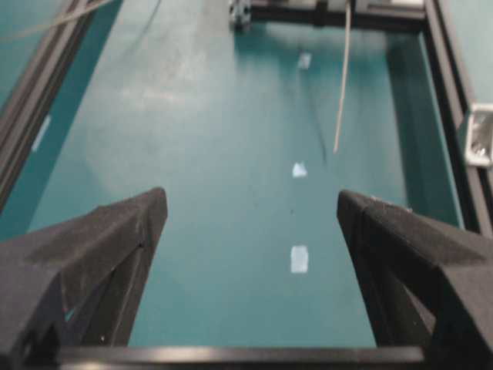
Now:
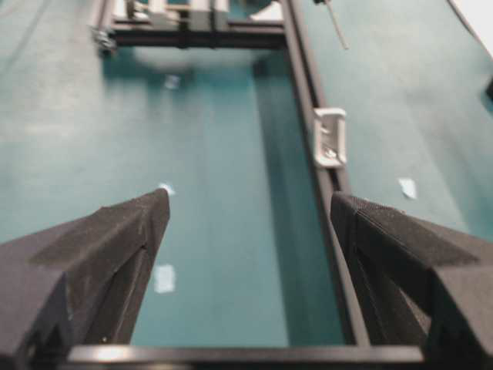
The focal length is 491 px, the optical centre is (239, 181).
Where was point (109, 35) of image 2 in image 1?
[245, 9]
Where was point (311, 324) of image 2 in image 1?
hidden
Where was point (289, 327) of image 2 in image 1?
hidden
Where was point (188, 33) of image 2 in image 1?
[324, 13]
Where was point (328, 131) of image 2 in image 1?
[480, 127]
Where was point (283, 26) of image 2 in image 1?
[425, 10]
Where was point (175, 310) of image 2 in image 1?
[305, 294]
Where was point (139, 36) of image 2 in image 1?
[274, 13]
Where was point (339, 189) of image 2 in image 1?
[488, 190]
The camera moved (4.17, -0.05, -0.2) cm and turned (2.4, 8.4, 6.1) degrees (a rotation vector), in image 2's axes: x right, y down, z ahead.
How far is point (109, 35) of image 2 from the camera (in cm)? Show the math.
Match in image 1: (245, 9)
Lens distortion: small
Without the rotation = (245, 9) rotated by (-2.4, -8.4, -6.1) degrees = (156, 34)
Shift in x = 156 - 109 = 47 px
Pixels from centre = 156 - 239 = -83 px
Depth = (focal length * move right - pixels from centre * move ahead) / shift = (491 * 4.17 - (-83) * (-0.2)) / 47 = (2047.47 - 16.6) / 47 = 2030.87 / 47 = 43.2 cm
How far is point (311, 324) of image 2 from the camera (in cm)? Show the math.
Match in image 1: hidden, so can't triangulate
Depth: about 28.6 cm
